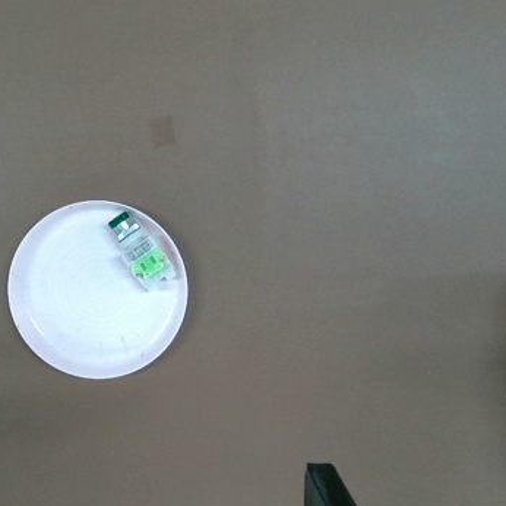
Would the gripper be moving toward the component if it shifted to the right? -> no
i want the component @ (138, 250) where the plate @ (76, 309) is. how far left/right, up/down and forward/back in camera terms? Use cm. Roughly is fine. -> left: 7 centimeters, down: 6 centimeters, forward: 3 centimeters
